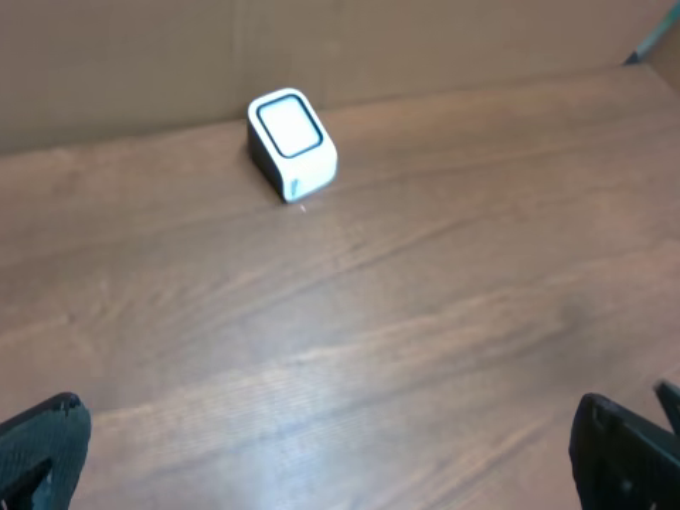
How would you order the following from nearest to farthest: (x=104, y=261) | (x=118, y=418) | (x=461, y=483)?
1. (x=118, y=418)
2. (x=461, y=483)
3. (x=104, y=261)

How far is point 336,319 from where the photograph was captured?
0.567m

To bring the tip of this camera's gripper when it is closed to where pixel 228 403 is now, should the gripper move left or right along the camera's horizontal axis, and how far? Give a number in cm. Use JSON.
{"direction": "left", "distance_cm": 11.6}

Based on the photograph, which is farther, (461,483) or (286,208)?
(286,208)

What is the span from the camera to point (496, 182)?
2.420 feet

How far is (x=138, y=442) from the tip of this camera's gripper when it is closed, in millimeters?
443

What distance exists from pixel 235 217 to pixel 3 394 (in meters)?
0.323

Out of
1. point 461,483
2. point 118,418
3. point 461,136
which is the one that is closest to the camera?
point 118,418

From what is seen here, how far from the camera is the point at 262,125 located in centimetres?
59.1

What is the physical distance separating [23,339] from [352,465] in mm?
381

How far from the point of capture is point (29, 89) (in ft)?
1.789

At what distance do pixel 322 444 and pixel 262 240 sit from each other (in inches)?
10.32

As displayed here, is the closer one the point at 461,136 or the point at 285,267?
the point at 285,267

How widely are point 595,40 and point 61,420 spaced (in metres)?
1.010

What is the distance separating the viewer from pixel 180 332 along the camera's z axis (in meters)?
0.521

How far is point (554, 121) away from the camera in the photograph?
0.845 metres

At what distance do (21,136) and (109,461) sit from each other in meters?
0.441

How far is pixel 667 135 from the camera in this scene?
887 millimetres

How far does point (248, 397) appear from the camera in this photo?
50.1 centimetres

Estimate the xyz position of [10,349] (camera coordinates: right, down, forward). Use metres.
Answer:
(-0.354, 0.101, 0.476)

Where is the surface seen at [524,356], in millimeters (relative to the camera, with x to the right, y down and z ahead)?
(234, 129, 593)

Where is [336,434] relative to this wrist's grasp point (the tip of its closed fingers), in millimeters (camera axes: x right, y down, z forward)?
(0, 161, 405)

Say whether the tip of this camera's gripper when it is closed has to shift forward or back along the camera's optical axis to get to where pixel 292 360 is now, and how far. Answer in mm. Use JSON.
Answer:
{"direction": "forward", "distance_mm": 435}

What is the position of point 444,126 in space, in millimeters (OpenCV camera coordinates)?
(174, -215, 780)

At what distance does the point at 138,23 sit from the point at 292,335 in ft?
1.334

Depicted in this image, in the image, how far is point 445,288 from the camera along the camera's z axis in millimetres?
620

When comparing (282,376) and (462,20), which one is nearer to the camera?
(282,376)
